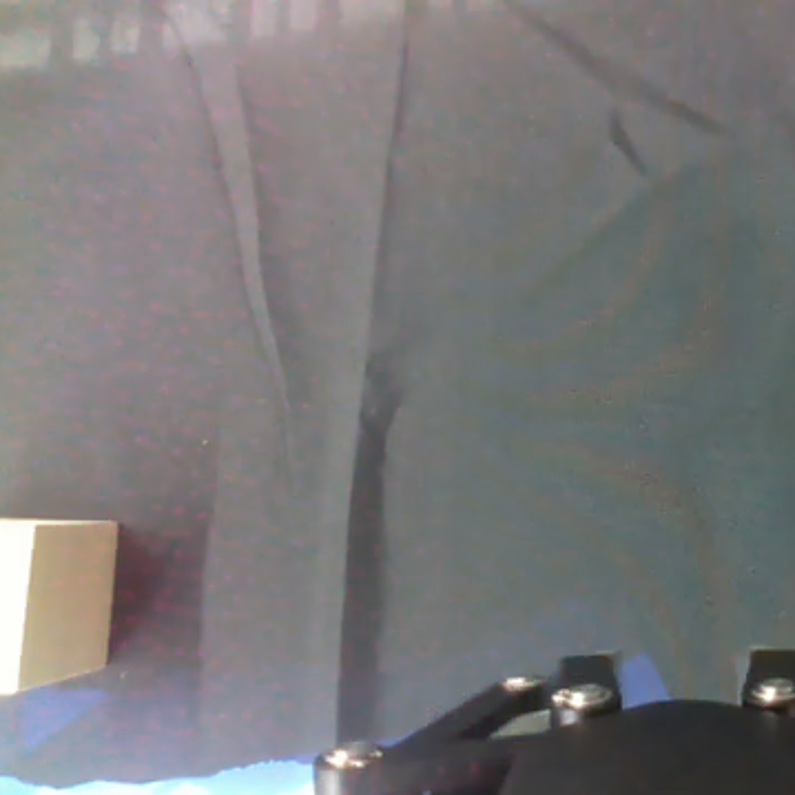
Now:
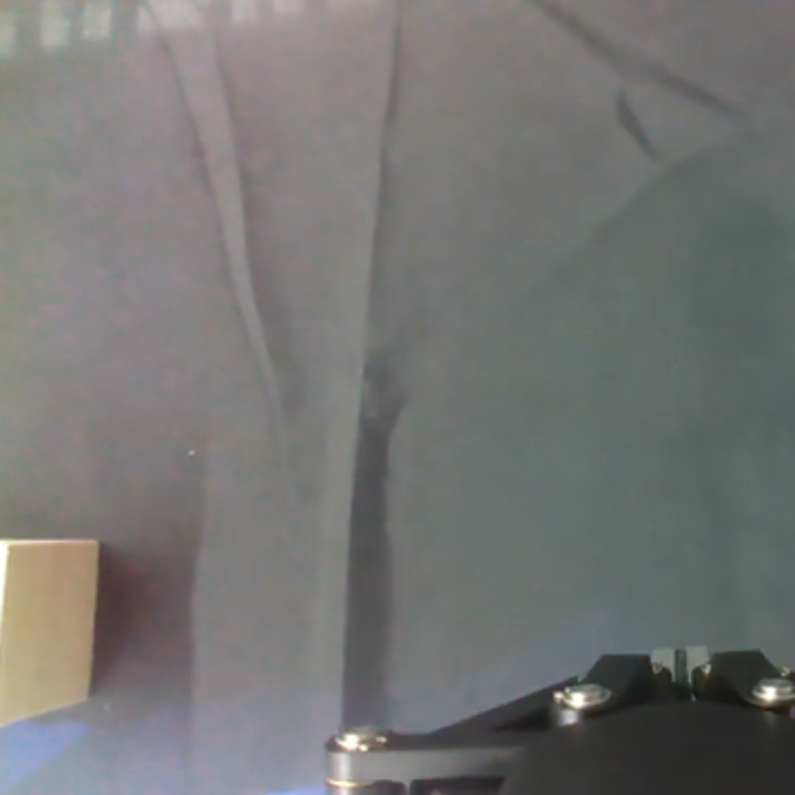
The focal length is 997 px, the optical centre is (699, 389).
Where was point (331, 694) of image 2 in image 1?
[328, 670]
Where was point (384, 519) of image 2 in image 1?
[382, 507]
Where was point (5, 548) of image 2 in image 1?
[32, 527]
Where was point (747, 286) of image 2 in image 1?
[727, 295]
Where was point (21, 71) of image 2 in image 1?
[53, 84]
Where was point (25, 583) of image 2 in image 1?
[49, 560]
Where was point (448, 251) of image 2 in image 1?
[447, 257]
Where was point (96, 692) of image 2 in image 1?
[112, 662]
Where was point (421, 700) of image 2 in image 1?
[413, 678]
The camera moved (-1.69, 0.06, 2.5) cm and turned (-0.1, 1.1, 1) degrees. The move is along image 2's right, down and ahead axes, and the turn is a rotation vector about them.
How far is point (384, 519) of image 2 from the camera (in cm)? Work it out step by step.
Match in image 1: (382, 507)
Lens distortion: small
Corrected for the turn = (382, 507) rotated by (0.1, -1.1, -1) degrees = (363, 512)
Shift in x = 363 - 384 = -21 px
Pixels from centre = 363 - 699 = -336 px
Depth = (focal length × move right - pixels from centre × move ahead) / shift = (997 × (-1.69) - (-336) × 2.5) / (-21) = (-1684.93 - (-840)) / (-21) = -844.93 / (-21) = 40.2 cm
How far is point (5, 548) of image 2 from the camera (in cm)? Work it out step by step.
Match in image 1: (32, 527)
Lens distortion: small
Corrected for the turn = (32, 527) rotated by (0.1, -1.1, -1) degrees = (7, 539)
Shift in y = 539 - 548 = -9 px, too small to triangulate
Depth ≈ 33.9 cm
